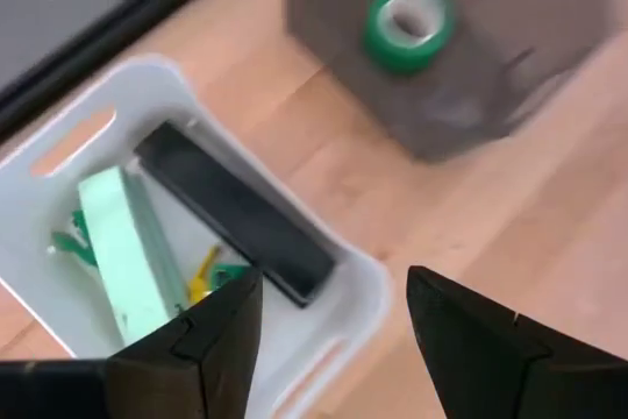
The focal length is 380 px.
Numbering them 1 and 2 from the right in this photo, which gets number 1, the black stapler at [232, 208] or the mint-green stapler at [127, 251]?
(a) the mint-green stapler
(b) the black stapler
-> b
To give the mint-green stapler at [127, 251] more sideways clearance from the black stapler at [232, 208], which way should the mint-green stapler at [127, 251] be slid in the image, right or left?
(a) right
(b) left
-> b
